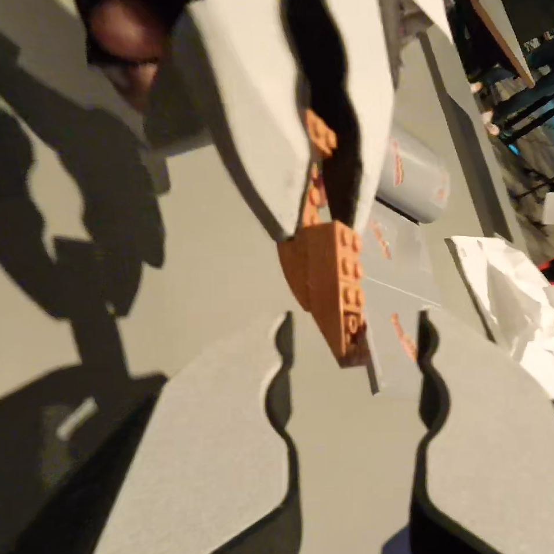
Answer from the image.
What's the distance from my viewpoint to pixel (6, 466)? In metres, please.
0.166 metres.
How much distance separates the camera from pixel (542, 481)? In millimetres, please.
65 millimetres.
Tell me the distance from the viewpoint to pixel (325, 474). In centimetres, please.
24.8 centimetres.
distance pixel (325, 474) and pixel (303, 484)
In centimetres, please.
1.9 centimetres.
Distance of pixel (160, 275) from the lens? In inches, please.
9.6 inches.
